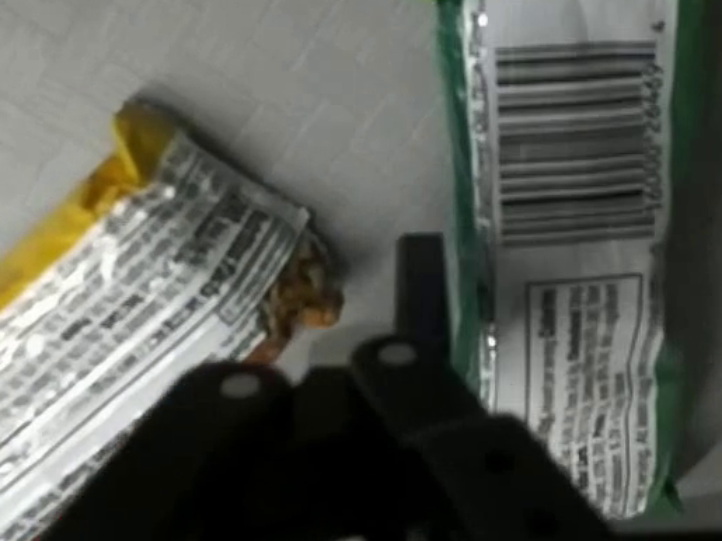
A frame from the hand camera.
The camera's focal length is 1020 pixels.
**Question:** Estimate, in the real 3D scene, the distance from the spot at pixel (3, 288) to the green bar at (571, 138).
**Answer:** 9.6 centimetres

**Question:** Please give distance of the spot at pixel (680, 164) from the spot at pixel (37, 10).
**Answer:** 11.0 centimetres

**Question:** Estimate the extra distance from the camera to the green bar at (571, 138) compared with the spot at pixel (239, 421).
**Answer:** 4.3 centimetres

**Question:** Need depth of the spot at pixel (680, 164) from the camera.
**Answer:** 16.1 centimetres

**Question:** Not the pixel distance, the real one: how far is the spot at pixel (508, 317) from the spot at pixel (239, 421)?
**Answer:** 6.6 centimetres

